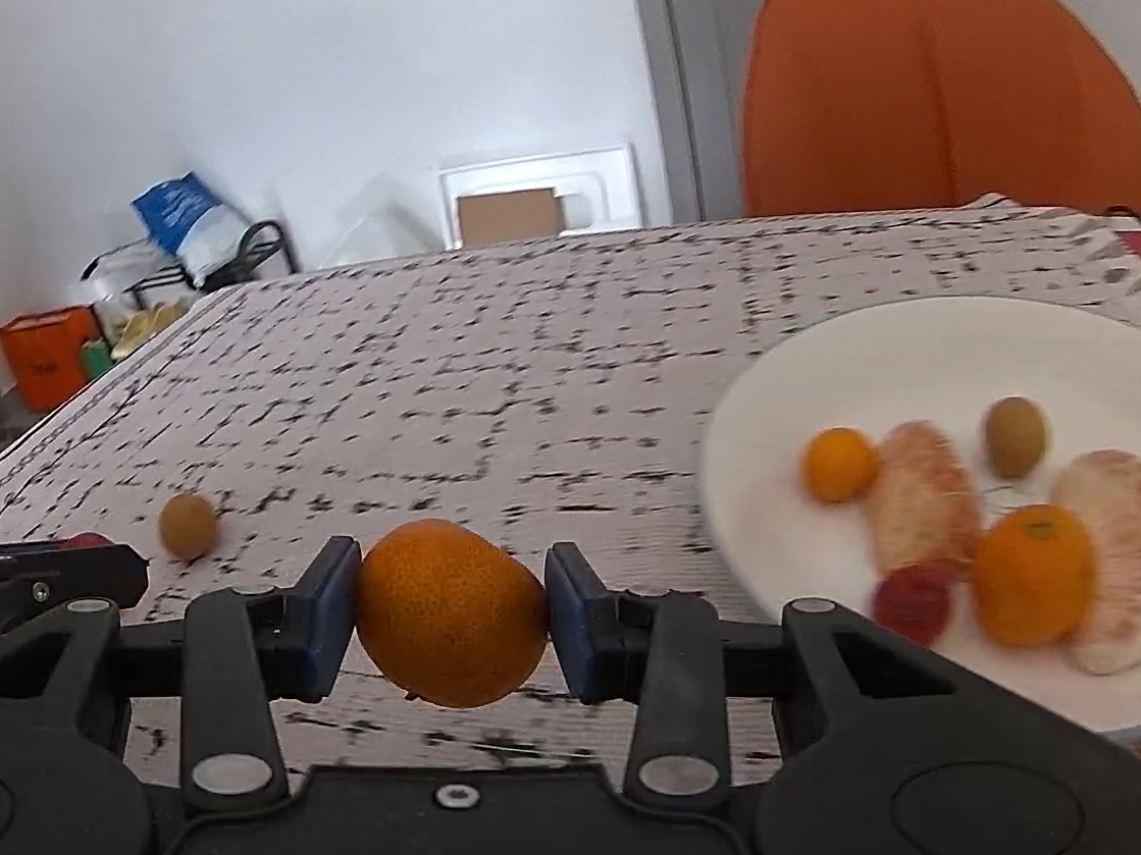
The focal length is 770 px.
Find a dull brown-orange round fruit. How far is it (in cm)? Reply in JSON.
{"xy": [449, 613], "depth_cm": 11.5}
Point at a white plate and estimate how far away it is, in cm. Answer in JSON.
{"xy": [1111, 387], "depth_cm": 20.4}
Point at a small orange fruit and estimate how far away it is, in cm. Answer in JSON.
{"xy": [840, 462], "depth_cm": 22.1}
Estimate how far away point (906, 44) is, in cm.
62.1
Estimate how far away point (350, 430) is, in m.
0.35
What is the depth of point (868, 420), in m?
0.25
